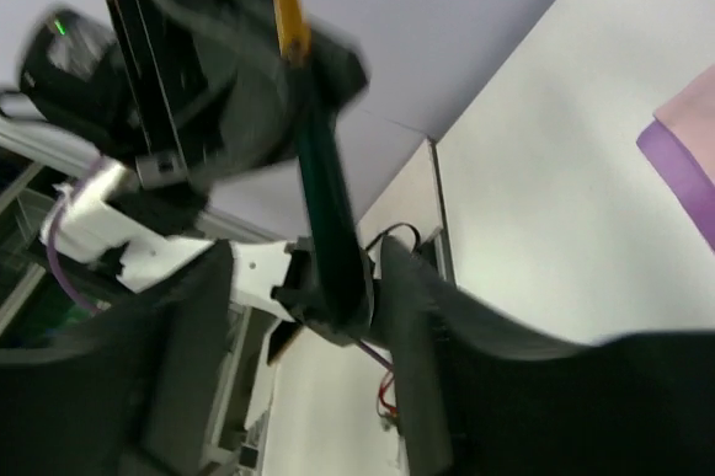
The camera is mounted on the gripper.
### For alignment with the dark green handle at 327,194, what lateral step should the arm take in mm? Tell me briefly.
Around 6 millimetres right.

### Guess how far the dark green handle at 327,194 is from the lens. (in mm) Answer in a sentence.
It's roughly 133 millimetres from the lens.

